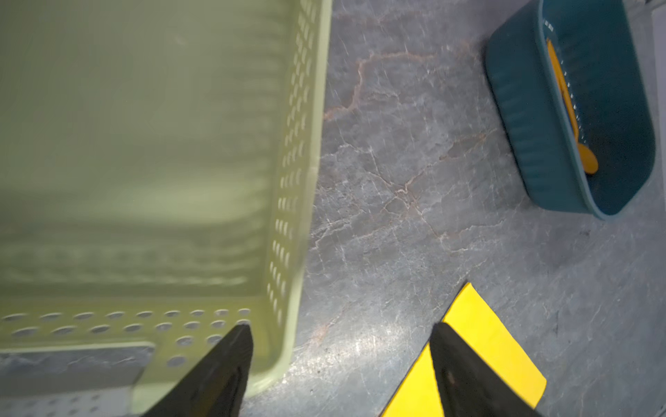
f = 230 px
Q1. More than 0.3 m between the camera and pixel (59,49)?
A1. No.

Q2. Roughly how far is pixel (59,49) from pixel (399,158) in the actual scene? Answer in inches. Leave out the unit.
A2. 10.3

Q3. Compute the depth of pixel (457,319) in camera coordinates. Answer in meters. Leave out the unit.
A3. 0.263

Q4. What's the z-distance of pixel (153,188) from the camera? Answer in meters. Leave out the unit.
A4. 0.166

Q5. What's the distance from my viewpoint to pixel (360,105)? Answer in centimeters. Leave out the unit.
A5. 22.4

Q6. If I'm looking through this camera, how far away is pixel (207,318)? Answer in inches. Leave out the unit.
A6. 6.4

